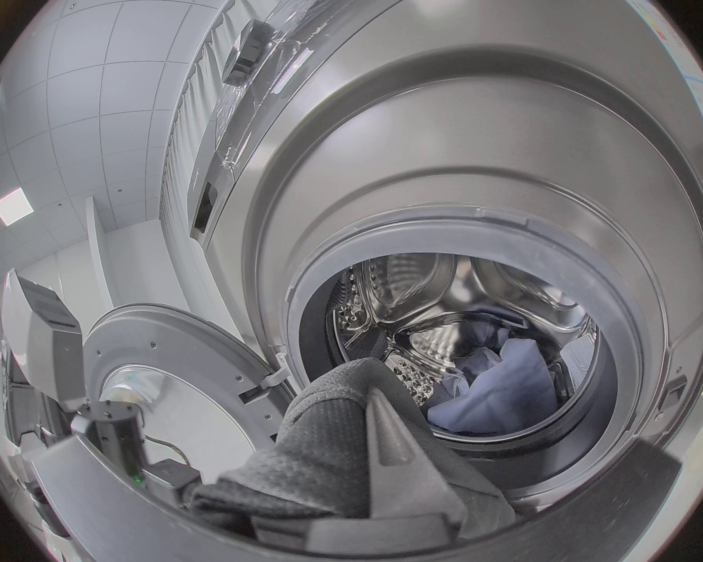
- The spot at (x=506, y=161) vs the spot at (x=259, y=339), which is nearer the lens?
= spot at (x=506, y=161)
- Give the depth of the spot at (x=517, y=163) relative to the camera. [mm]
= 61
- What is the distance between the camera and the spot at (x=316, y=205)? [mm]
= 132
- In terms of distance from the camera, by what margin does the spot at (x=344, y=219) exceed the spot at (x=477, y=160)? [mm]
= 53
